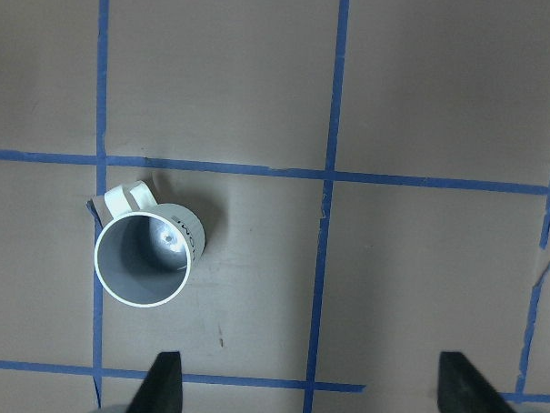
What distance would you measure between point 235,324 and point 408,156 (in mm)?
261

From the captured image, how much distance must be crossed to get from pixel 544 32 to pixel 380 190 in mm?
229

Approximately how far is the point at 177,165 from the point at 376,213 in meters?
0.218

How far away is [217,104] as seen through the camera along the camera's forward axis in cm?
43.6

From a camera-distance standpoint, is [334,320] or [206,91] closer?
[206,91]

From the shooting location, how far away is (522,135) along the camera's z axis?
1.444 ft

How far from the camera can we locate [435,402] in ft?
1.579

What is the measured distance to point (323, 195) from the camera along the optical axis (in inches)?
17.67

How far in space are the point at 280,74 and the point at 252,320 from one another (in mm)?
267

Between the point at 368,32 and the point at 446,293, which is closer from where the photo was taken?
the point at 368,32

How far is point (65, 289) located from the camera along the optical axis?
46.3 cm

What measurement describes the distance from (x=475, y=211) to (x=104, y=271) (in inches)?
14.87

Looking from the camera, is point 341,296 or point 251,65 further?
point 341,296

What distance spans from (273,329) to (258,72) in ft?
0.912

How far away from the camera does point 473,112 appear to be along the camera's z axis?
1.434ft

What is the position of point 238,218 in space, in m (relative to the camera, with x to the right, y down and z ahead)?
(-0.039, 0.013, 0.452)

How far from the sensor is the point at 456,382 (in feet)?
0.428

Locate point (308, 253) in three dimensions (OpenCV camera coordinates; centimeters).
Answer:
(3.7, 5.1, 45.7)

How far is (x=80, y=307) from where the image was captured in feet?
1.528

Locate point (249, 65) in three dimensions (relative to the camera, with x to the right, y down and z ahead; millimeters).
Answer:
(-26, -144, 431)

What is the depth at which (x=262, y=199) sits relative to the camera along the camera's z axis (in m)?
0.450
